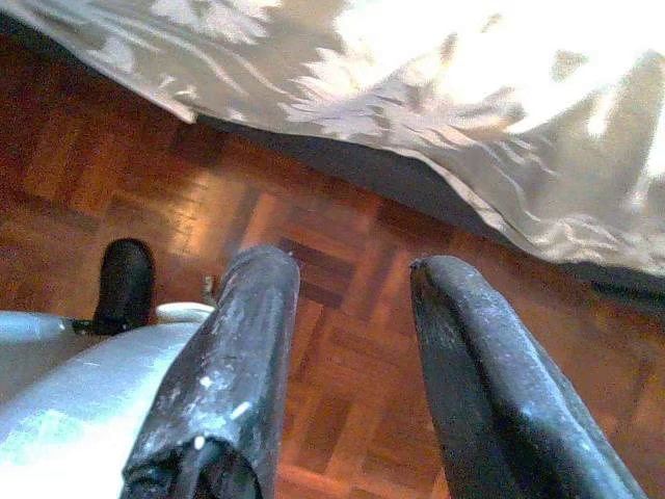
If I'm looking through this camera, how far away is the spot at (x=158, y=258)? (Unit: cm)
about 64.0 cm
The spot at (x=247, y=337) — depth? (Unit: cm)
about 6.2 cm
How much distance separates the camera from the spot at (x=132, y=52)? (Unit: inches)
about 12.8 in
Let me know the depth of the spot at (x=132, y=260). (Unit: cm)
about 61.8 cm
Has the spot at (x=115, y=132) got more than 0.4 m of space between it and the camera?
yep
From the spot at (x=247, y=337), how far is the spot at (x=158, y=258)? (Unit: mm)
about 630 mm
